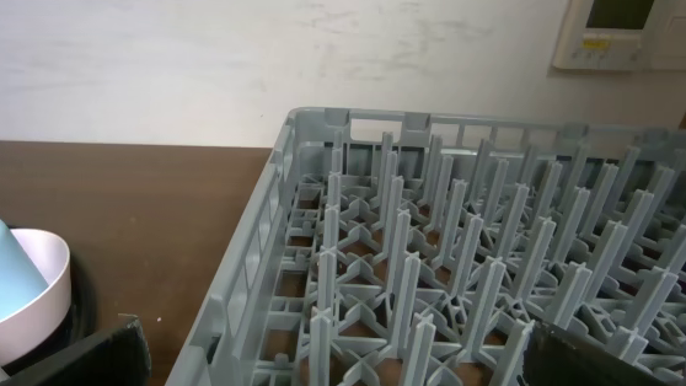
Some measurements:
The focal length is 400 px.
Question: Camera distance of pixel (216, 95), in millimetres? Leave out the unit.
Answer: 582

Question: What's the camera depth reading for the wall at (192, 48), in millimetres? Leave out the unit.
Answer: 549

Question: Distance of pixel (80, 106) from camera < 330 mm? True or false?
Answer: false

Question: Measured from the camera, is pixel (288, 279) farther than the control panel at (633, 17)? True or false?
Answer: false

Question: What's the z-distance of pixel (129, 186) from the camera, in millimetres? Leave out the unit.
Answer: 500

